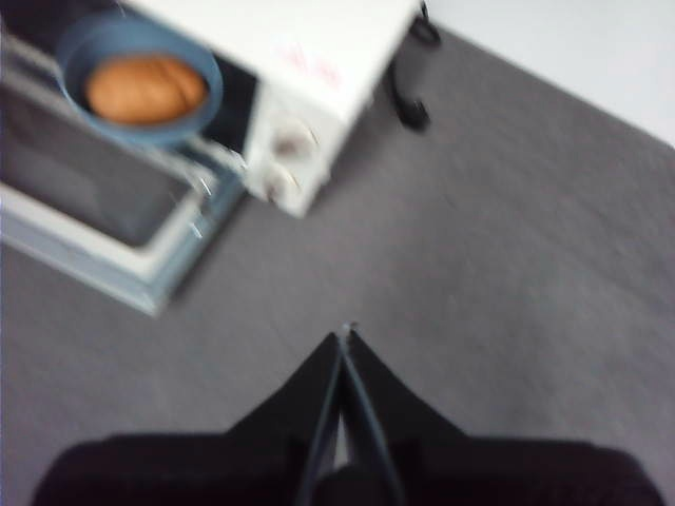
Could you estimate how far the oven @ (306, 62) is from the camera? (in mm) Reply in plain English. The distance from the camera to the oven @ (306, 62) is 344 mm.
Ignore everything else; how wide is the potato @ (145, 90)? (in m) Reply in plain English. A gripper closing on the potato @ (145, 90) needs an opening of about 0.054 m.
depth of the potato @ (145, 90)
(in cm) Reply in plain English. Looking through the camera, the potato @ (145, 90) is about 36.8 cm away.
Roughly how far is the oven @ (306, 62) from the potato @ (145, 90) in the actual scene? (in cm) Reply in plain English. The distance of the oven @ (306, 62) from the potato @ (145, 90) is about 12.9 cm.
